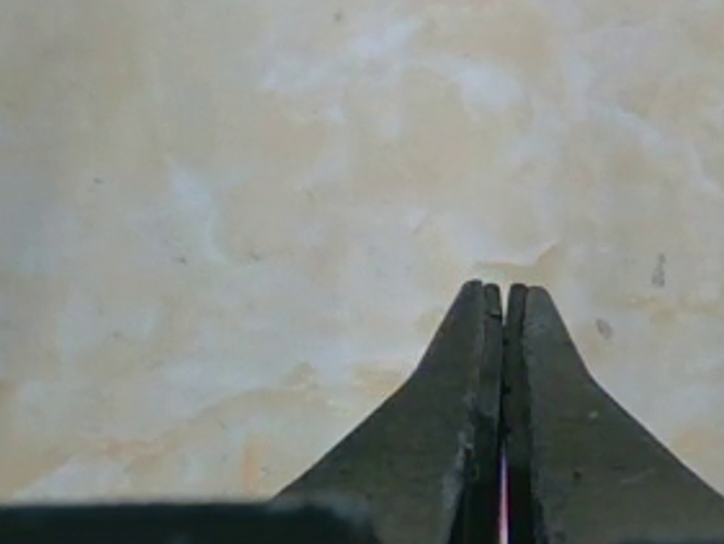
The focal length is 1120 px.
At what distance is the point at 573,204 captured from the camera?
0.319 meters

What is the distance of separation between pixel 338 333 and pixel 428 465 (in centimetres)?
20.9

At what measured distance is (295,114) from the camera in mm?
303

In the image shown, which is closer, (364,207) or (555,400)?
(555,400)

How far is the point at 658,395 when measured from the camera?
12.47 inches

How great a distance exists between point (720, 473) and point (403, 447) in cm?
25.0

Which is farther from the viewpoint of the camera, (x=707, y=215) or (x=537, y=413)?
(x=707, y=215)

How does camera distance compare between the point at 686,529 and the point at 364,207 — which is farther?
the point at 364,207

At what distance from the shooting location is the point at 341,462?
0.092 meters

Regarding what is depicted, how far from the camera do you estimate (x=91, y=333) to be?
0.930 feet

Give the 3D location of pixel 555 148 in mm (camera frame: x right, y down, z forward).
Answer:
(57, -36, 320)

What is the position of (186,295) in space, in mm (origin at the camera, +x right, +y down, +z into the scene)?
(-43, 5, 290)

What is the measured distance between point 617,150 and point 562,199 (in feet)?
0.079

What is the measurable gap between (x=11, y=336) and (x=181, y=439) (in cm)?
4.7

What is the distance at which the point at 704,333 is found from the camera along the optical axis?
32.3 cm

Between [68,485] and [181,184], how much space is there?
0.078m

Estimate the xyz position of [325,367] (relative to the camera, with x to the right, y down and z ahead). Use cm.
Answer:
(-0.8, 2.4, 29.6)

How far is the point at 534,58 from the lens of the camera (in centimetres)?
32.3

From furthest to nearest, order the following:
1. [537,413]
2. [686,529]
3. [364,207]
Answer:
[364,207], [537,413], [686,529]

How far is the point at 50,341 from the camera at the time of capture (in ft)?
0.923

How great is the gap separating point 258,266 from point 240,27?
6.5 cm

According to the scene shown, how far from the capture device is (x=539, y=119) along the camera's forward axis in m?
0.320

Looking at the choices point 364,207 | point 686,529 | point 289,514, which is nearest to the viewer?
point 289,514
